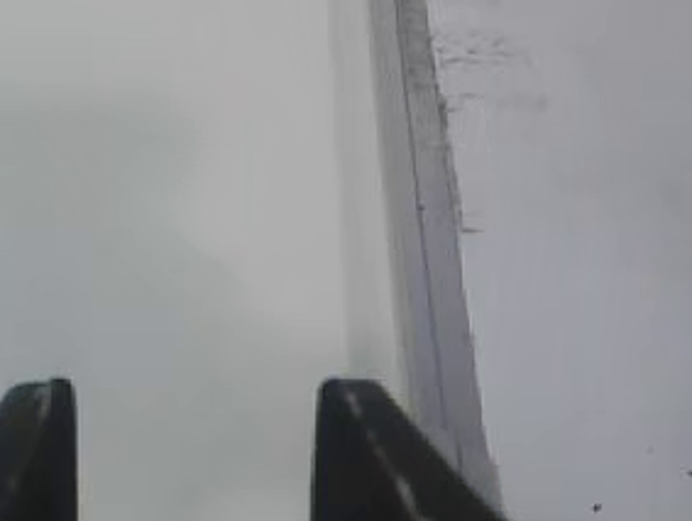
[request] Estimate the true distance between pixel (145,37) and the point located at (685,94). [cm] Digits only.
[reply] 18.0
[request] From where the camera stands, is pixel (8,373) or pixel (544,135) closer?
[reply] pixel (8,373)
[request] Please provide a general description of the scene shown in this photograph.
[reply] The photograph is a close view of a smooth, pale surface bordered on its right by a grey strip that runs from the top of the image to the bottom. Beyond the strip lies another pale area with some scuff-like marks and a few small dark specks. Two dark gripper fingers are visible along the lower edge of the image.
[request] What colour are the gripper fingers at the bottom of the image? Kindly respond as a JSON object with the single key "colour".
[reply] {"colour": "black"}
[request] 25 cm: is the point located at (685,94) farther than that from the camera?
[reply] Yes.
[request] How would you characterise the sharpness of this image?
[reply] Soft and somewhat blurry.
